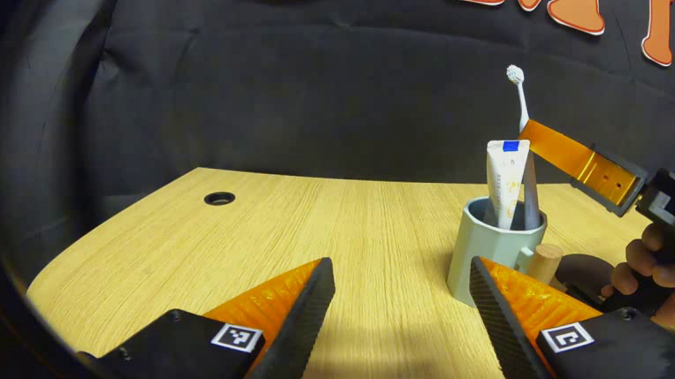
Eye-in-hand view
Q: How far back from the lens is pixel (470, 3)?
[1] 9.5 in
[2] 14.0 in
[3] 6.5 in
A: 2
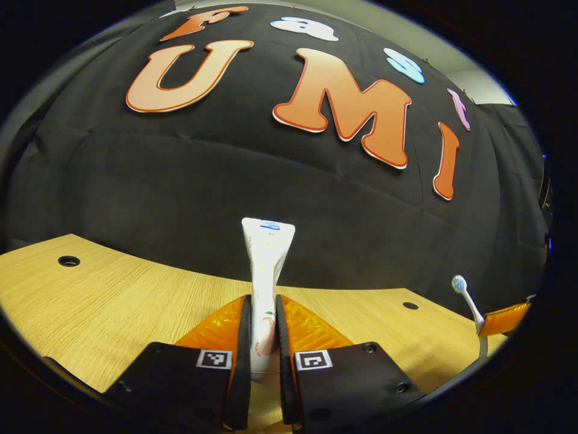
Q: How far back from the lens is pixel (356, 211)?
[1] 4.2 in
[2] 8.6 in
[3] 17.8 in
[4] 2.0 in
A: 3
